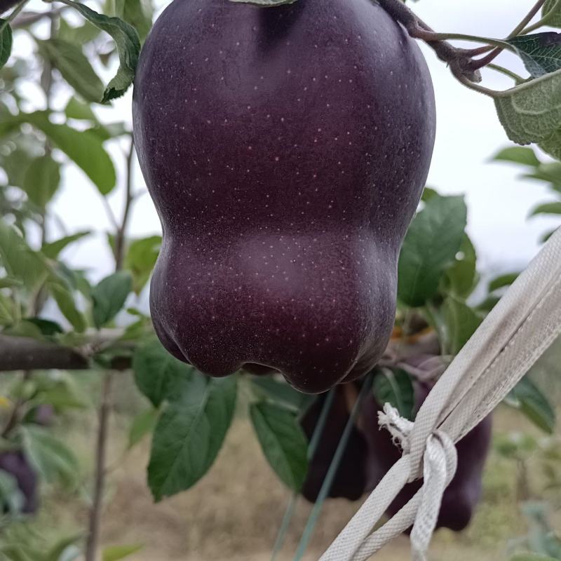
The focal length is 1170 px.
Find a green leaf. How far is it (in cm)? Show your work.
Pixel: (190, 435)
Edge pixels: (155, 499), (231, 376)
Apparent size = sqrt((231 - 155)^2 + (499 - 376)^2) = 145 px
Actual size ≈ 5.9 cm
Distance = focal length * actual size / apparent size = 1170 * 5.9 / 145 = 47.6 cm
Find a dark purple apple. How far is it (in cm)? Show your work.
Pixel: (463, 477)
Edge pixels: (362, 424), (480, 493)
Apparent size = sqrt((480 - 362)^2 + (493 - 424)^2) = 137 px
Actual size ≈ 6.1 cm
Distance = focal length * actual size / apparent size = 1170 * 6.1 / 137 = 52.1 cm
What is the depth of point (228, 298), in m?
0.34
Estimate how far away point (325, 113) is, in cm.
33.3
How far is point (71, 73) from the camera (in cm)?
44.6
